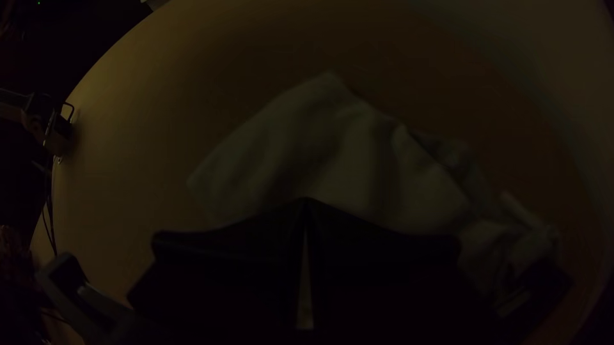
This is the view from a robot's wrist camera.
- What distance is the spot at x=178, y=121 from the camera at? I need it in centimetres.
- 21.8 cm.
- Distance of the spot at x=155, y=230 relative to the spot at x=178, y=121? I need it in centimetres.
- 12.2 cm.
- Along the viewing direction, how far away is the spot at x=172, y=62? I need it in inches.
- 10.8 in.
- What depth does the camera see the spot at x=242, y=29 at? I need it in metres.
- 0.283 m.
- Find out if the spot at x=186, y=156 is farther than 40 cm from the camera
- Nope.
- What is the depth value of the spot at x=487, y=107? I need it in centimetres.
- 18.4 cm.
